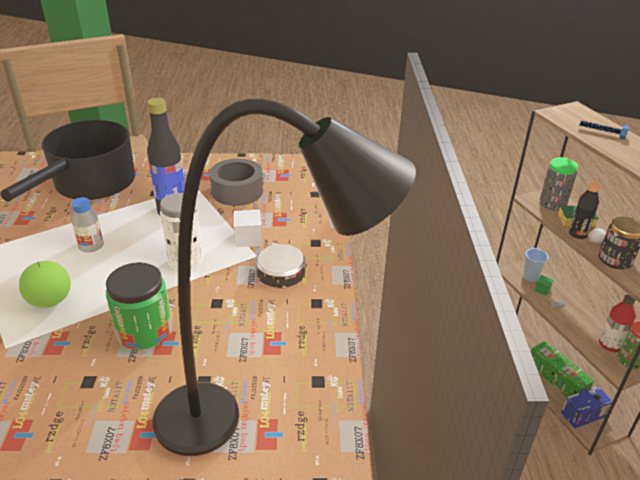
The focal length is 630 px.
further back: the bottle at (163, 154) or the spot at pixel (258, 40): the spot at pixel (258, 40)
distance camera to the pot at (84, 171): 1.23m
sensor-to-block at (247, 228) distance: 1.13m
the spot at pixel (584, 441) compared to the spot at pixel (214, 187), nearer: the spot at pixel (214, 187)
range to the spot at pixel (450, 103): 3.82m
